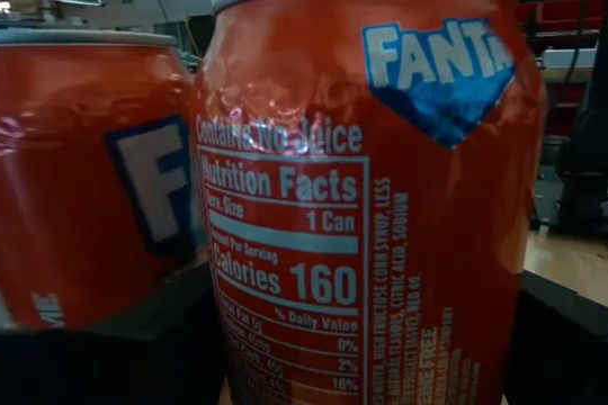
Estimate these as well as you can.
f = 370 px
**Question:** hey, quick one: if someone slid the orange can seen at [78, 151] over to the red can seen at [368, 101], would it be getting closer to the camera or farther from it? Answer in JSON.
**Answer:** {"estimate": "closer"}

**Question:** Should the gripper translate right or left in the image frame to increase separation from the orange can seen at [78, 151]? Answer in JSON.
**Answer:** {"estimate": "right"}

**Question:** To bring the orange can seen at [78, 151] to the red can seen at [368, 101], is the motion to the right or to the left in the image? Answer in JSON.
**Answer:** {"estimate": "right"}

